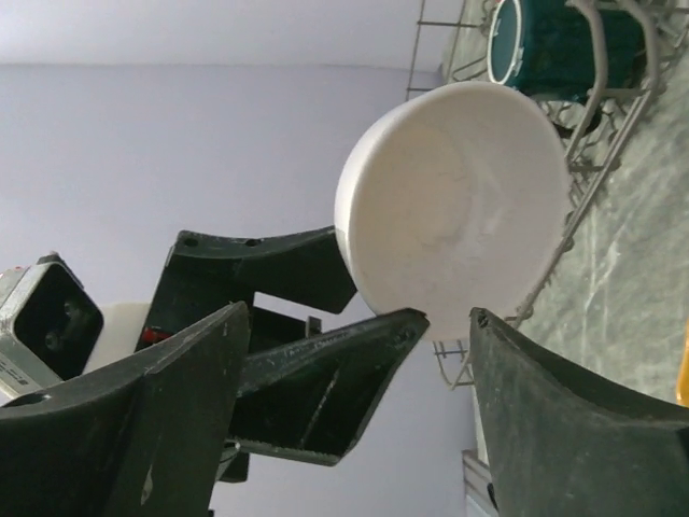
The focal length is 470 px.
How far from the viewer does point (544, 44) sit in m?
0.322

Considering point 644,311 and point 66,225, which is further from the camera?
point 66,225

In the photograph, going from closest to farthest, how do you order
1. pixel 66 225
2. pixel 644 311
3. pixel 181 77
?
1. pixel 644 311
2. pixel 66 225
3. pixel 181 77

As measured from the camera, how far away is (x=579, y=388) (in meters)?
0.079

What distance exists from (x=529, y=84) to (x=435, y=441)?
629 millimetres

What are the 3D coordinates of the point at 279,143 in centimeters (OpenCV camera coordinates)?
(-11.7, -20.8, 85.7)

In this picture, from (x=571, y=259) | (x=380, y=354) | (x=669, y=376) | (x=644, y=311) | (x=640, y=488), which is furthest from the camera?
(x=571, y=259)

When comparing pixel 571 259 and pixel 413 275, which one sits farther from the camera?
pixel 571 259

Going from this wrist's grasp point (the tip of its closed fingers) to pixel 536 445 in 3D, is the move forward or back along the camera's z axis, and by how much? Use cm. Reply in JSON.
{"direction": "back", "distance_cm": 6.6}

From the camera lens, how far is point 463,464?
78.6cm

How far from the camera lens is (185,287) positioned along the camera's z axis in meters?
0.249

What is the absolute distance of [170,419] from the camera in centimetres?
9.6

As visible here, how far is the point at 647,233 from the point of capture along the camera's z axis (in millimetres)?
343

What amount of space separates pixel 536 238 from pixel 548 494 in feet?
0.500

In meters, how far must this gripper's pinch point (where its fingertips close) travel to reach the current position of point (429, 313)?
0.064

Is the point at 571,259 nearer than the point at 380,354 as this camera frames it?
No

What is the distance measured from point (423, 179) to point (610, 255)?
271 mm

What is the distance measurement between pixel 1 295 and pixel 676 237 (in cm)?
39.4

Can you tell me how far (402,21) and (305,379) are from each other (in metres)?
0.726

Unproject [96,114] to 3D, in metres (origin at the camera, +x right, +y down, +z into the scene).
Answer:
(-0.431, -0.251, 0.837)

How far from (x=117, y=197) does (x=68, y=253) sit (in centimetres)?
12.0

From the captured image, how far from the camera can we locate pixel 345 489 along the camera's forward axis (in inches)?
30.07

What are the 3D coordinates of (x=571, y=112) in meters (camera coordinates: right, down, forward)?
(0.220, -0.141, 0.436)

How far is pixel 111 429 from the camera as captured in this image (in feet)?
0.249

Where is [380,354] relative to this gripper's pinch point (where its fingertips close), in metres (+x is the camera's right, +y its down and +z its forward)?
(0.011, 0.022, 0.045)

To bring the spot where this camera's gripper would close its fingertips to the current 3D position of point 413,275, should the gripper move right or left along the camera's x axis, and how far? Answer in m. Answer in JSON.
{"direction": "right", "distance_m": 0.027}

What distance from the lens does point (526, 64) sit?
33.0cm
